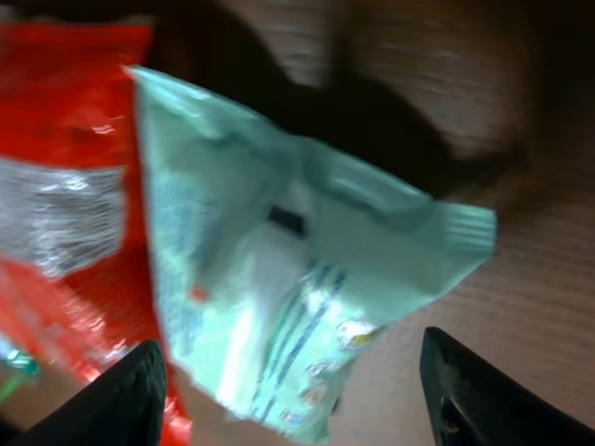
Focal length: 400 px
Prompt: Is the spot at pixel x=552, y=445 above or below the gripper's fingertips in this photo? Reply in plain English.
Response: In the photo, the spot at pixel x=552, y=445 is below the gripper's fingertips.

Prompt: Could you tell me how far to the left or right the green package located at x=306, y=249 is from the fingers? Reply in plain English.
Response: Just about 0.5 centimetres right.

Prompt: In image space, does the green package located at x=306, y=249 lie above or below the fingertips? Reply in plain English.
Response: The green package located at x=306, y=249 appears above the fingertips in the frame.

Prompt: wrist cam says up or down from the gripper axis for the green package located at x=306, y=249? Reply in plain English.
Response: It has to go up to point at the green package located at x=306, y=249.

